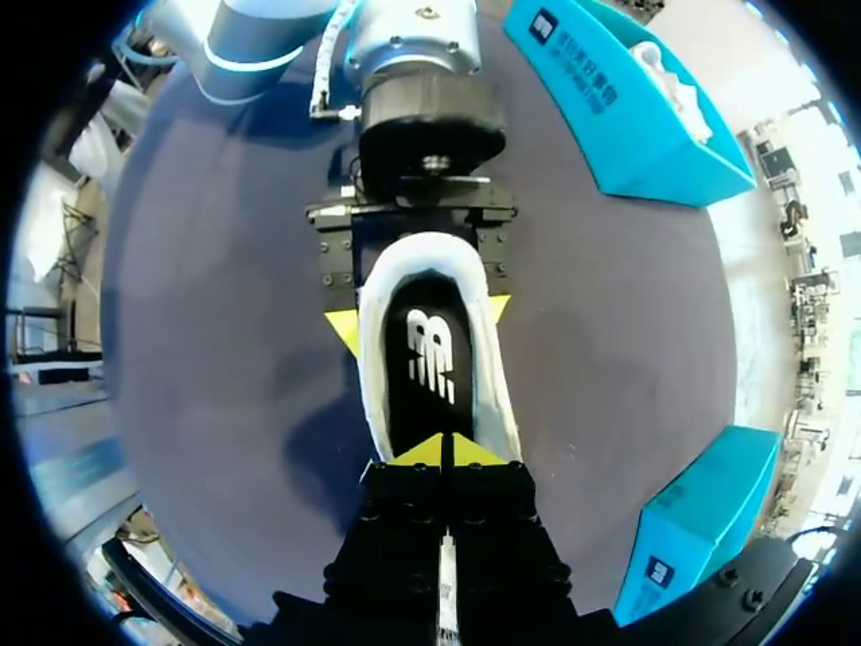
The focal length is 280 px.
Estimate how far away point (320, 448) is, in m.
0.198
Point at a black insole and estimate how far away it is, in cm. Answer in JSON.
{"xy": [425, 326], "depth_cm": 17.8}
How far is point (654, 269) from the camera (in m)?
0.276
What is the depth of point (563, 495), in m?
0.239
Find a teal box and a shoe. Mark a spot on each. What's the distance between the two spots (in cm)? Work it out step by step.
Teal box: pixel (635, 141), depth ≈ 18.6 cm
Shoe: pixel (432, 377), depth ≈ 17.8 cm
Offset across the image ≈ 29.0 cm
Depth offset = 18.6 - 17.8 = 0.8 cm
Straight-line distance = √(offset across the image² + depth offset²) = √(29.0² + 0.8²) = 29.0 cm
